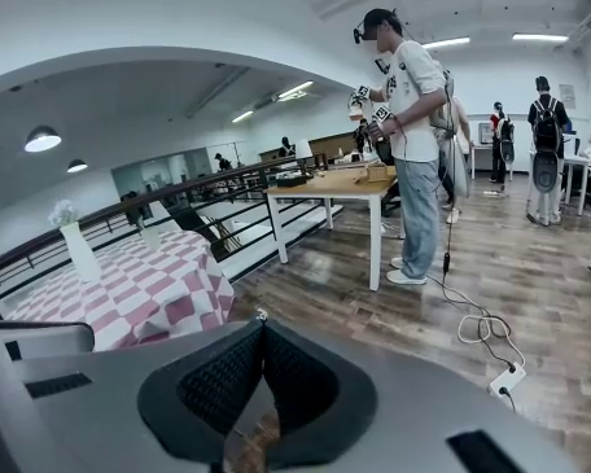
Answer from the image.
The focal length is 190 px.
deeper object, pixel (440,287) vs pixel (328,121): pixel (328,121)
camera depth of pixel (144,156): 4.43 m
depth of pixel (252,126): 5.82 m
